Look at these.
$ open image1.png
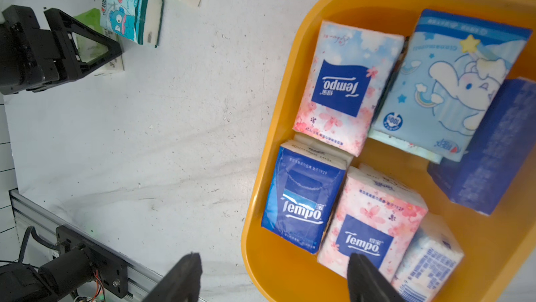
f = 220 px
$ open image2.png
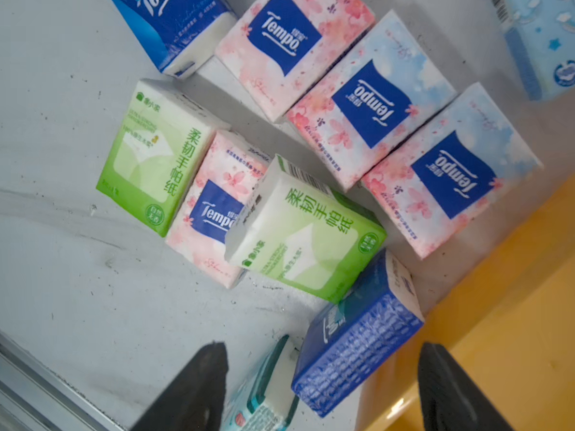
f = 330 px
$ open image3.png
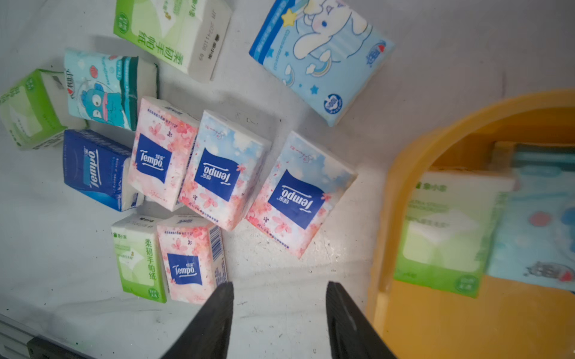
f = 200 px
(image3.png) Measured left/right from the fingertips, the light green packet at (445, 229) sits 0.095 metres right.
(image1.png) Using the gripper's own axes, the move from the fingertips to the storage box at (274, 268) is 0.001 metres left, 0.110 metres down and 0.077 metres forward.
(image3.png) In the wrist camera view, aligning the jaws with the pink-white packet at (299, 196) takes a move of 0.012 metres right and 0.016 metres up.
